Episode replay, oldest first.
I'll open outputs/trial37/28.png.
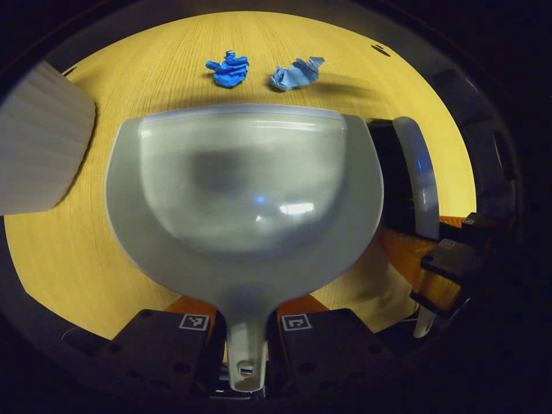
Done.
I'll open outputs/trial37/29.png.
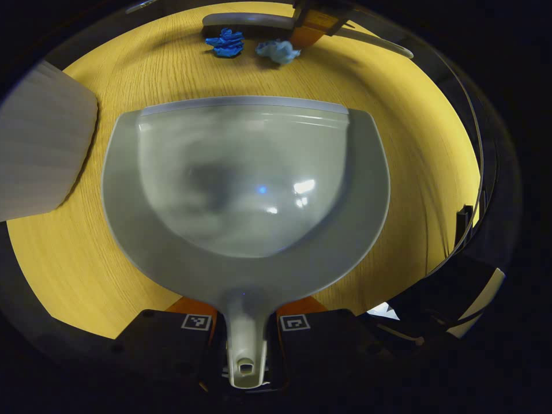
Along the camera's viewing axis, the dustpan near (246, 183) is 12 cm out.
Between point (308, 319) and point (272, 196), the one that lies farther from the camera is point (272, 196).
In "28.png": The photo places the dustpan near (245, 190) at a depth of 13 cm.
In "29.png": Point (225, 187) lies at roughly 12 cm from the camera.
